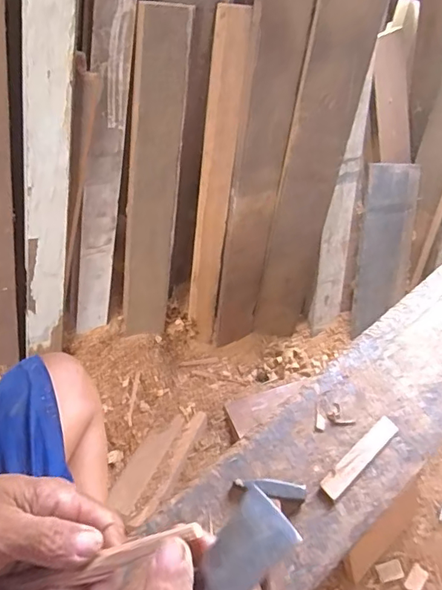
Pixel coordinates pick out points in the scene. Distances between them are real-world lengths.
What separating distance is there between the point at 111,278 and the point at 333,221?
1.830 feet

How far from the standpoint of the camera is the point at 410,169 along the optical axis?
4.140 ft

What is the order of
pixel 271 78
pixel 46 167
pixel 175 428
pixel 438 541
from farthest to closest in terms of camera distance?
pixel 438 541
pixel 175 428
pixel 271 78
pixel 46 167

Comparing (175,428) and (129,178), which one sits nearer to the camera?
(129,178)

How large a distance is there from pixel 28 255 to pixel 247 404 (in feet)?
1.976

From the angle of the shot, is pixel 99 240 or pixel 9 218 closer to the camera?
pixel 9 218

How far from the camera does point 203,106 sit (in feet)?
3.183

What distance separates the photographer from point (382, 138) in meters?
1.267

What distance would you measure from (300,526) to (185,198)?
29.69 inches

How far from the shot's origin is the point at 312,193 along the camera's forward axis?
41.92 inches

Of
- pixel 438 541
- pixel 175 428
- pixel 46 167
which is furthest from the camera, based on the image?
pixel 438 541

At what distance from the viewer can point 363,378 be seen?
30.63 inches

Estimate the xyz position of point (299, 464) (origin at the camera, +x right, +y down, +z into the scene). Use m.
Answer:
(0.105, 0.226, 0.682)

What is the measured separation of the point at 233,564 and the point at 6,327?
818 millimetres

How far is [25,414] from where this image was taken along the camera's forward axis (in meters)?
0.556

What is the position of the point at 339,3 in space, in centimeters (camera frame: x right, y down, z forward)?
(21.4, -52.7, 84.2)

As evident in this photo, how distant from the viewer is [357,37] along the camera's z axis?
2.886 feet

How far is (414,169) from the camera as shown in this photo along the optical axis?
1266mm

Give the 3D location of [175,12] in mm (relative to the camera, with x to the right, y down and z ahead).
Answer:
(-79, -487, 788)

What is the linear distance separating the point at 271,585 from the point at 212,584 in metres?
0.360

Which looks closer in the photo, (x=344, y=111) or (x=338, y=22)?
(x=338, y=22)

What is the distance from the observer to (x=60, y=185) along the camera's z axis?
0.825m

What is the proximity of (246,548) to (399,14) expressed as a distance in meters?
1.289
